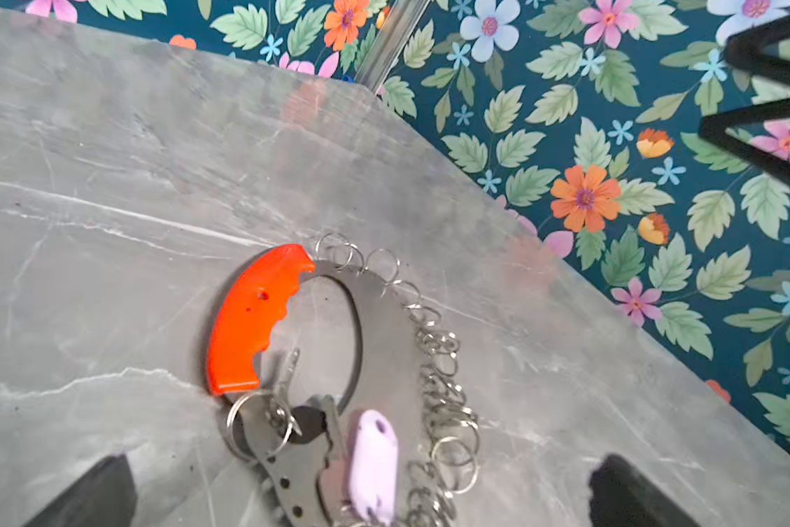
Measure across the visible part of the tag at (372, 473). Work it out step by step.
Physical size ≈ 4.5 cm
Edge pixels: (369, 521), (377, 411)
Size in the image = sqrt((377 - 369)^2 + (521 - 411)^2) = 110 px
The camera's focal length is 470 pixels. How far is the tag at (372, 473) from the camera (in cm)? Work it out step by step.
Depth = focal length * physical size / size in the image = 470 * 4.5 / 110 = 19.2 cm
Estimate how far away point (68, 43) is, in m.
0.334
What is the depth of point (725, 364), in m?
0.582
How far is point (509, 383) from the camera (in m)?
0.309
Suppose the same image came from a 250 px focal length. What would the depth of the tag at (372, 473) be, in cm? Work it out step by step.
Depth = focal length * physical size / size in the image = 250 * 4.5 / 110 = 10.2 cm
